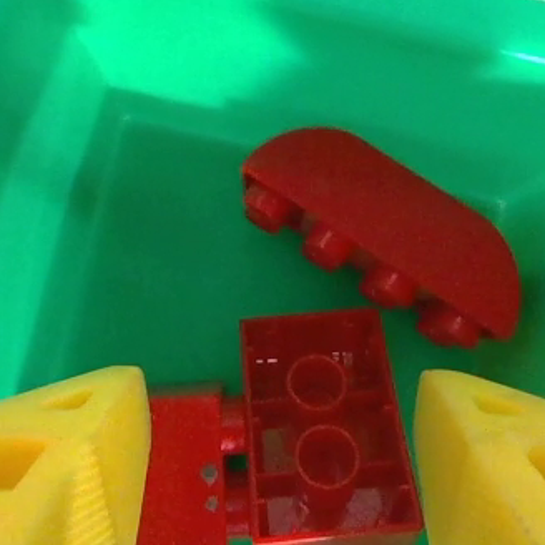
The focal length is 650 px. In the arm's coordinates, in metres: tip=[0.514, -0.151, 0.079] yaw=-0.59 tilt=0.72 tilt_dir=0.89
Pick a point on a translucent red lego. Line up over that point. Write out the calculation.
Translucent red lego: pixel (429, 253)
Going straight down, the gripper lands at: (270, 385)
Offset right in the image ≈ 0.031 m
Offset up in the image ≈ 0.026 m
Image right, in the arm's axes = (cos(yaw), sin(yaw)) = (cos(-0.59), sin(-0.59)) = (0.831, -0.556)
Image up, in the arm's axes = (-sin(yaw), cos(yaw)) = (0.556, 0.831)
Move = offset right × image right + offset up × image up = 0.031 × (0.831, -0.556) + 0.026 × (0.556, 0.831) = (0.040, 0.004) m
New position = tip + move = (0.514, -0.151) + (0.040, 0.004) = (0.554, -0.147) m
Distance to move = √(0.040² + 0.004²) = 0.040 m
Lined up before the move (within 0.02 m)? 0.040 ≥ 0.02, so no
